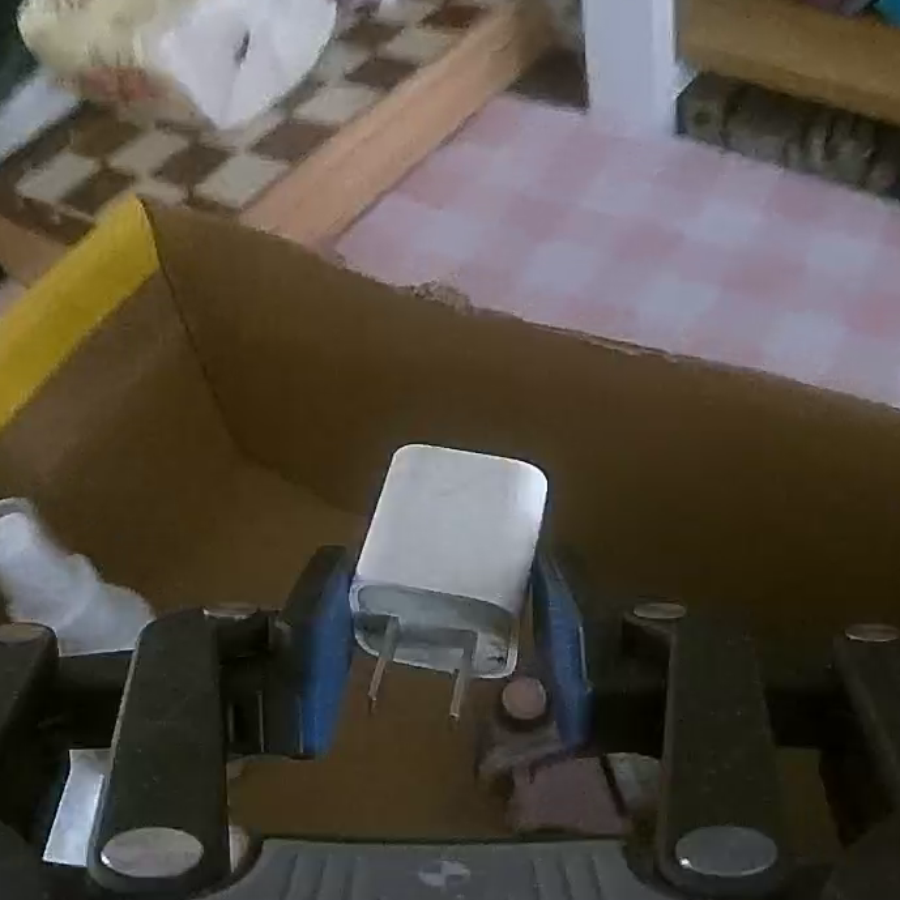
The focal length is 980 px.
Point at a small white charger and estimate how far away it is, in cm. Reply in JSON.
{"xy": [444, 561], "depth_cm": 13.2}
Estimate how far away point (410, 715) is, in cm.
26.9
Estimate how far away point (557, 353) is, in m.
0.213
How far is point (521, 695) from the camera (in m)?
0.223
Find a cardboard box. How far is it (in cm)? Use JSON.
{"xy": [197, 395], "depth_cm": 31.3}
